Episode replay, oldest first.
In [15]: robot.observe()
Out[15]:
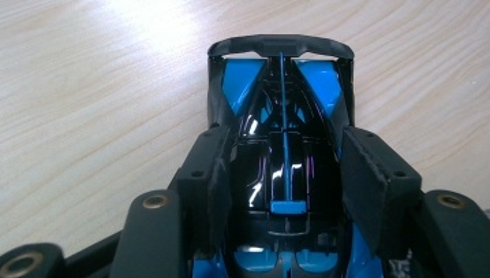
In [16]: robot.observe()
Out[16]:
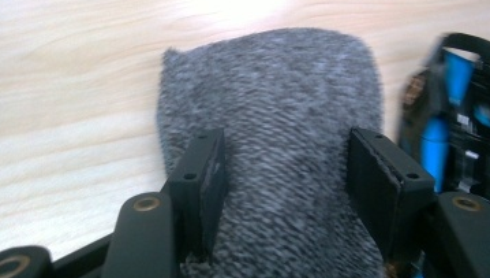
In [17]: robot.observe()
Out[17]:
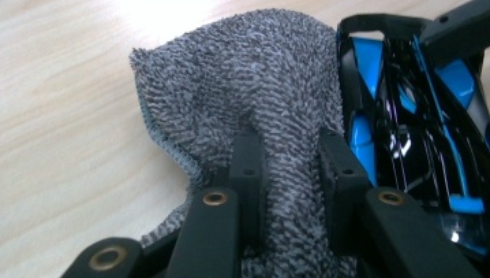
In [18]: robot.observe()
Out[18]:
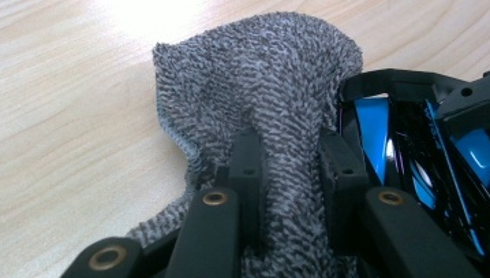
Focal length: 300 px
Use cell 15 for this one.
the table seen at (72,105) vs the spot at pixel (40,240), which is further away table seen at (72,105)
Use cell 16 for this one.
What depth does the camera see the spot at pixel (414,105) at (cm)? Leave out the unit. 15.0
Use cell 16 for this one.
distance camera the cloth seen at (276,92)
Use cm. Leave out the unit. 8.6
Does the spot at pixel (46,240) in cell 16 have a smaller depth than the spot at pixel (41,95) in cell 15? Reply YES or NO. YES.
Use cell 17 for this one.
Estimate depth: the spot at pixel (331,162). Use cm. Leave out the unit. 7.8
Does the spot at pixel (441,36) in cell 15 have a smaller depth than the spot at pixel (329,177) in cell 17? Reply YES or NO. NO.
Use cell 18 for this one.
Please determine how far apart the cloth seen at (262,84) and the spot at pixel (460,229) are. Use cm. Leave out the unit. 6.7
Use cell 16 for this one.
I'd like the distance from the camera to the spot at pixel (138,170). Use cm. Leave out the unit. 13.4
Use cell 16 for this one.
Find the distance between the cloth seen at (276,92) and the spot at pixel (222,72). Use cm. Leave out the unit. 2.0
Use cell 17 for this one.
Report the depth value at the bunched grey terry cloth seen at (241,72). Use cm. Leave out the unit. 9.3
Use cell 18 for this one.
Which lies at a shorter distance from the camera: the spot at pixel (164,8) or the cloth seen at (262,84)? cloth seen at (262,84)
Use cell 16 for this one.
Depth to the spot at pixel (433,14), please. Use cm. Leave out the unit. 19.8
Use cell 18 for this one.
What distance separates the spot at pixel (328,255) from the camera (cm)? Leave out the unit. 7.3
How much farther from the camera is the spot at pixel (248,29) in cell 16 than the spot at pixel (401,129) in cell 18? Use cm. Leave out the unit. 6.9
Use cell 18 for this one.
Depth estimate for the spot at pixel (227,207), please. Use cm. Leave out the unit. 6.6
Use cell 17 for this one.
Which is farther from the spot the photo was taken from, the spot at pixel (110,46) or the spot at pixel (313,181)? spot at pixel (110,46)
